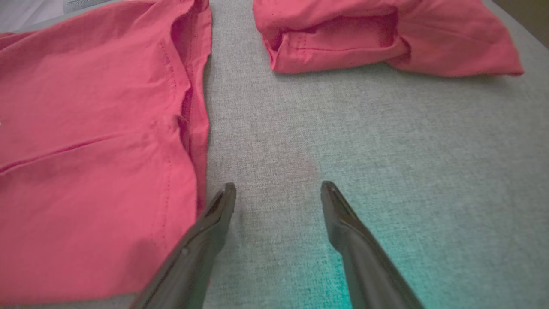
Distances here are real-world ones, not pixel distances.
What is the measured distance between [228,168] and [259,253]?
4.7 cm

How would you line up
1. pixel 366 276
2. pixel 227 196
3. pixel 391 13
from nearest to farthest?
1. pixel 366 276
2. pixel 227 196
3. pixel 391 13

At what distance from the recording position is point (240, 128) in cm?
12.6

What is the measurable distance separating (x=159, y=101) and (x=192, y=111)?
0.025 m

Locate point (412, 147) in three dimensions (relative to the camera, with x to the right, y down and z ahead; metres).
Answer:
(0.076, -0.013, 0.117)

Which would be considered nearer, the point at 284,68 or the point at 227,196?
the point at 227,196

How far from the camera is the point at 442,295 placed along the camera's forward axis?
0.090 m

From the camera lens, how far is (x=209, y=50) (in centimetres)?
15.6

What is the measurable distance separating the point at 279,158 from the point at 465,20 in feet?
0.437

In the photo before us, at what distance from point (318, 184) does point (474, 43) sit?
0.423 ft

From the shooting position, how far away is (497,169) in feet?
0.365

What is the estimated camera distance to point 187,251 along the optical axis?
69 mm

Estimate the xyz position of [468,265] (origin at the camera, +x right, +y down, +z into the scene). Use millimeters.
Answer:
(89, 43, 94)

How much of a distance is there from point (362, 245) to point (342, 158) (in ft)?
0.184

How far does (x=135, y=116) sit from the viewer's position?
131mm

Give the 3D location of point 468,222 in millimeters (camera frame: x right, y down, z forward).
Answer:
(95, 25, 101)

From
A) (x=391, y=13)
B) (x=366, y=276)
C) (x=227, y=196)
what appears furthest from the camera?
(x=391, y=13)

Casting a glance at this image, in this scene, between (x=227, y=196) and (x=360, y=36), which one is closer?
(x=227, y=196)

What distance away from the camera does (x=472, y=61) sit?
0.412 feet

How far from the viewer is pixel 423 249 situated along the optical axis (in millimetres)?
97

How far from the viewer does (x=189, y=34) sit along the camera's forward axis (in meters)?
0.166

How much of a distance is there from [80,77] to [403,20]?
0.221 metres
